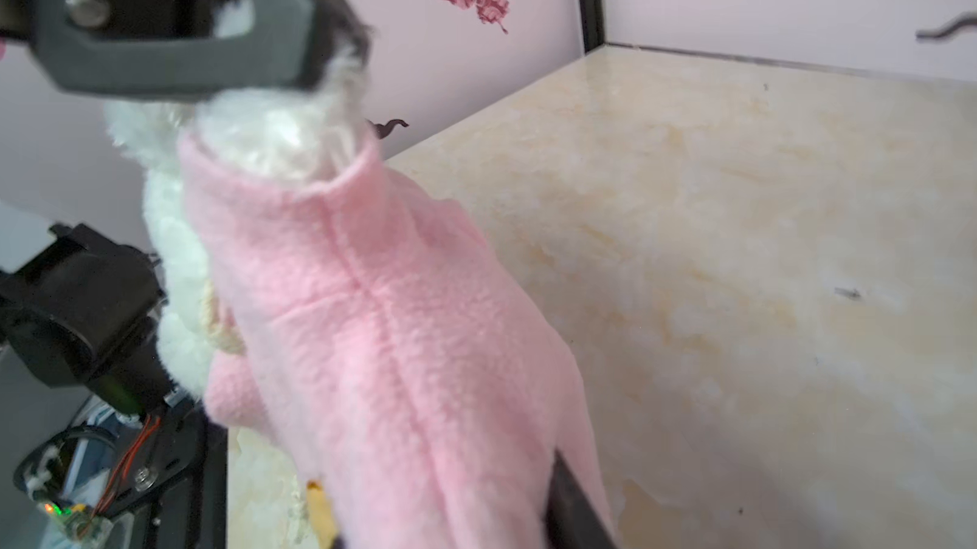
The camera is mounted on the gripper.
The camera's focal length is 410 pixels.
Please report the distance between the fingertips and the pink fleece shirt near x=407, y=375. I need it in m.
0.045 m in a straight line.
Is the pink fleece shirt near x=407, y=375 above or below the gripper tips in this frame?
In the frame, the pink fleece shirt near x=407, y=375 is above the gripper tips.
